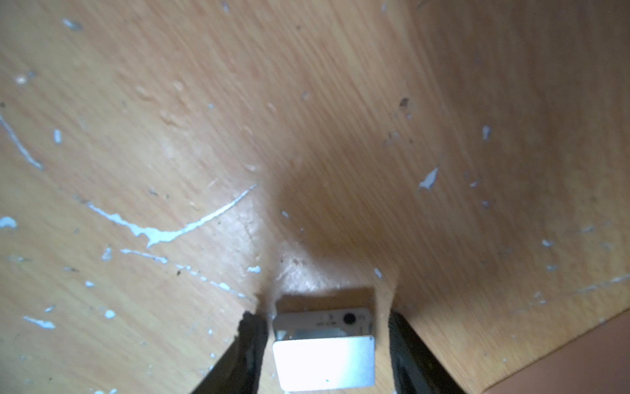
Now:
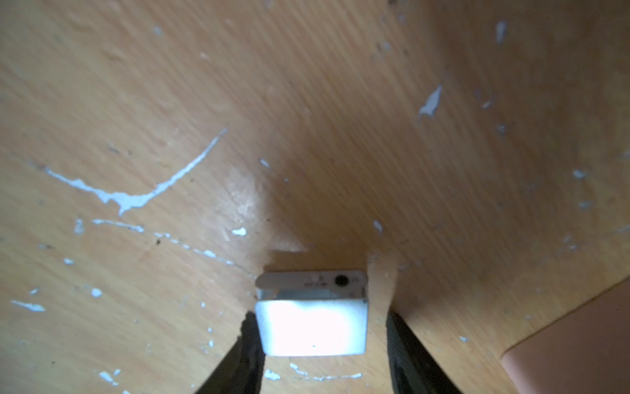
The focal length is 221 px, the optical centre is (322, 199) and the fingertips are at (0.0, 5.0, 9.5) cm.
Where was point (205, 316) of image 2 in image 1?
[211, 342]
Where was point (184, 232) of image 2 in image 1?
[204, 266]
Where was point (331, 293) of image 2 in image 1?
[341, 331]
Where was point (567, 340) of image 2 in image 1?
[539, 383]
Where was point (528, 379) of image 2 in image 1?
out of view
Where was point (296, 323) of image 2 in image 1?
[308, 358]
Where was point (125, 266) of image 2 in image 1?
[143, 292]
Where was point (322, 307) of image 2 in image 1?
[332, 343]
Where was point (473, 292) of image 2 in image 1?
[457, 335]
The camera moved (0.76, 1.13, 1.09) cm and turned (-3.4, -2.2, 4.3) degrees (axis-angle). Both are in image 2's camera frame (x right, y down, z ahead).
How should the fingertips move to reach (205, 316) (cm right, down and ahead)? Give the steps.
In image 1: (211, 342)
Lens distortion: small
With the camera's turn undone = (211, 342) rotated by (3.4, 2.2, -4.3) degrees = (235, 329)
Parallax in x = 235 − 205 = 30 px
Pixels from centre = 235 − 322 = -87 px
Depth = (focal length × move right − pixels from centre × move ahead) / parallax = (221 × 0.76 − (-87) × 1.09) / 30 = (167.96 − (-94.83)) / 30 = 262.79 / 30 = 8.8 cm
Right of the camera ≈ -4.6 cm
Down from the camera ≈ 4.4 cm
Offset = (right, down, depth) − fingertips = (-4.6, 4.4, 8.8) − (0.0, 5.0, 9.5) = (-4.6, -0.6, -0.7) cm
Would closing now pinch that exact spot? maybe
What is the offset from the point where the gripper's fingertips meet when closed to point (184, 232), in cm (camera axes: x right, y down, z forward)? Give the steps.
In image 1: (204, 266)
Lens distortion: small
With the camera's turn undone = (204, 266) rotated by (3.4, 2.2, -4.3) degrees = (221, 259)
Parallax in x = 221 − 184 = 37 px
Pixels from centre = 221 − 322 = -101 px
Depth = (focal length × move right − pixels from centre × move ahead) / parallax = (221 × 0.76 − (-101) × 1.09) / 37 = (167.96 − (-110.09)) / 37 = 278.05 / 37 = 7.5 cm
Right of the camera = (x − centre x) × depth / focal length = (184 − 322) × 7.5 / 221 = -4.7 cm
Down from the camera = (y − centre y) × depth / focal length = (232 − 199) × 7.5 / 221 = 1.1 cm
Offset = (right, down, depth) − fingertips = (-4.7, 1.1, 7.5) − (0.0, 5.0, 9.5) = (-4.7, -3.9, -2.0) cm
Would closing now pinch that exact spot? no
